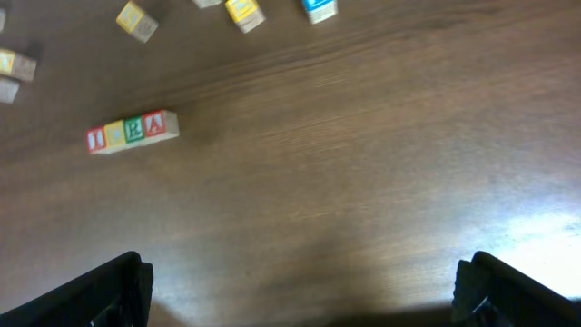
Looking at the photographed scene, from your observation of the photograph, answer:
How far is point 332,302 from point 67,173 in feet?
1.398

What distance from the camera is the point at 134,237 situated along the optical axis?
0.416m

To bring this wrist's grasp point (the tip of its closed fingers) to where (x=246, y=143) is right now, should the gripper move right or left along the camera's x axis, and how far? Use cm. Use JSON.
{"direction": "left", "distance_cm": 5.3}

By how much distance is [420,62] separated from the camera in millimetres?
337

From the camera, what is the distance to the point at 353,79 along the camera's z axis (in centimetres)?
35.3

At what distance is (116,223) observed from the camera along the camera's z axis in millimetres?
422

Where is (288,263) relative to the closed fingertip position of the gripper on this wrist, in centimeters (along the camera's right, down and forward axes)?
(0.1, 9.1, 27.1)

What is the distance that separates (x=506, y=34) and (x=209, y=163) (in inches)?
14.91

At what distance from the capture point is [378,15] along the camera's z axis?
1.145 ft

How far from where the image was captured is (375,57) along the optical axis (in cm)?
34.8

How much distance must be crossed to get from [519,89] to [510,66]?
2.7cm

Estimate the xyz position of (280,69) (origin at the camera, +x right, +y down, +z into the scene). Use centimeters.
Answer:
(-1.0, -11.8, 37.5)

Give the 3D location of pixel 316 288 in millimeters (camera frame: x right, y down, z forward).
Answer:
(35, 153, 357)

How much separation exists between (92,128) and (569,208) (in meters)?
0.607

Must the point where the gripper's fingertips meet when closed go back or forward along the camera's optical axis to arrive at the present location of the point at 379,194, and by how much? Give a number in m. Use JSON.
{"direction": "forward", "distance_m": 0.249}

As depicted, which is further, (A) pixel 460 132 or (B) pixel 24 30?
(B) pixel 24 30

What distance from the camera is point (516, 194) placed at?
313 millimetres

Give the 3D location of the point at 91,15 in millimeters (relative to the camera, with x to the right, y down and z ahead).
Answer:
(-300, -224, 445)

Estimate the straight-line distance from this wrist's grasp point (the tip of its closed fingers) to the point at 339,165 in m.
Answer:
0.270

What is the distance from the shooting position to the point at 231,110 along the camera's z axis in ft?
1.271

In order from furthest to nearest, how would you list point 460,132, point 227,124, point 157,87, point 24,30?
point 24,30, point 157,87, point 227,124, point 460,132

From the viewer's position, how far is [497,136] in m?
0.318

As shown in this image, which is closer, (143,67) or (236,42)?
(236,42)

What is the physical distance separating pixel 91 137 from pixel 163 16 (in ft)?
0.650

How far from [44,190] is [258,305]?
1.224 feet

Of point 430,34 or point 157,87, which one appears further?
point 157,87

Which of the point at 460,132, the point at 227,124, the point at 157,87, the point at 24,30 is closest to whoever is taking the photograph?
the point at 460,132
